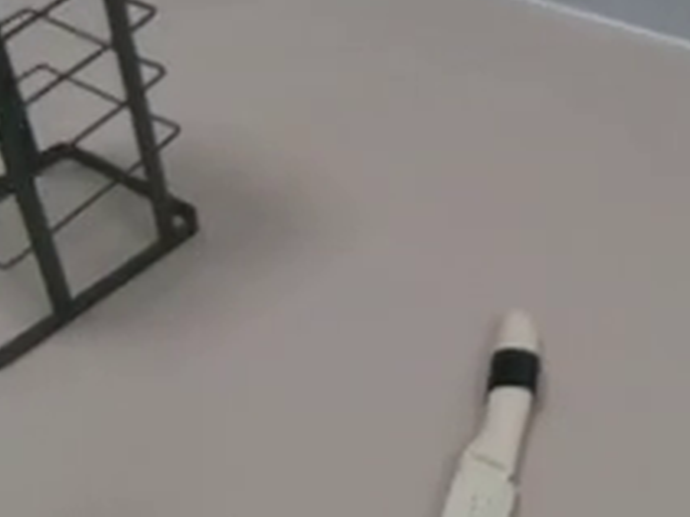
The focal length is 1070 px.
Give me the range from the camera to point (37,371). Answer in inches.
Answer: The camera is separated from point (37,371) by 19.6 in.
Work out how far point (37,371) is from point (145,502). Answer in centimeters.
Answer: The straight-line distance between point (37,371) and point (145,502) is 9.6 cm.
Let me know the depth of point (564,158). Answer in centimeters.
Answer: The estimated depth of point (564,158) from the camera is 60.4 cm.
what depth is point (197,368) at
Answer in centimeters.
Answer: In this image, the depth of point (197,368) is roughly 49.7 cm.
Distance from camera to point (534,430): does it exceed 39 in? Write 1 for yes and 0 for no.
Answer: 0
